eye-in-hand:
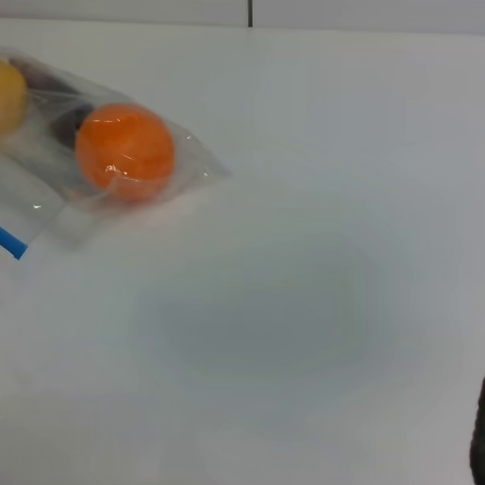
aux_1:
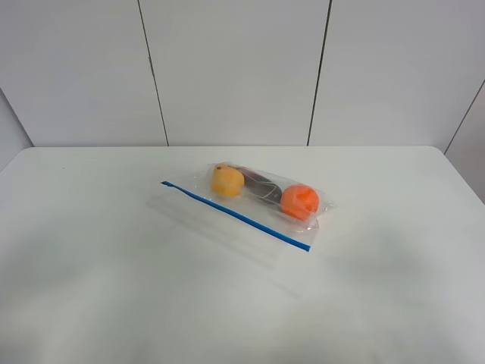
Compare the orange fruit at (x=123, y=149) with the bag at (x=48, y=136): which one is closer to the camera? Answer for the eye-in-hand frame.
the orange fruit

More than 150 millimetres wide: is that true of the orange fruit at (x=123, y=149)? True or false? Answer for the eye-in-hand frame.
false

